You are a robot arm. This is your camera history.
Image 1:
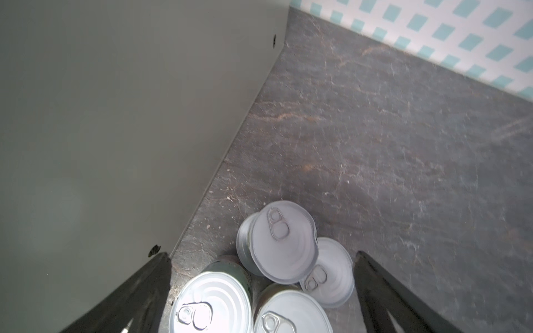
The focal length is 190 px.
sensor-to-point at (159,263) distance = 84mm.
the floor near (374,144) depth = 370mm.
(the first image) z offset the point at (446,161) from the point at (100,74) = 261mm.
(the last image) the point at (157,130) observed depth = 159mm.
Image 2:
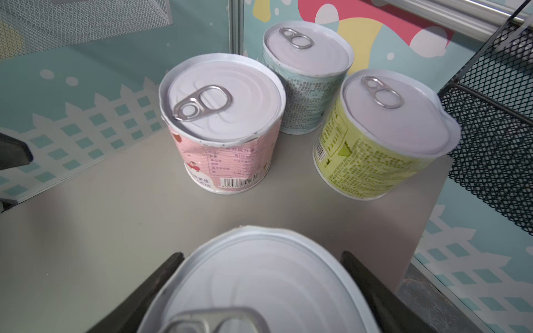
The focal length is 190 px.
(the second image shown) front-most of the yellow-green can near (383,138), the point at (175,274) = The point at (175,274).
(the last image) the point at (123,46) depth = 441mm.
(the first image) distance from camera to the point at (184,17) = 141mm.
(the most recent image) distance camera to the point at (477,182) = 190mm.
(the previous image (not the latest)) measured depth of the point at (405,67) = 440mm.
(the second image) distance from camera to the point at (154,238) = 123mm.
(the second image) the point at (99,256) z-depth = 114mm.
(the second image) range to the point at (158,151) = 157mm.
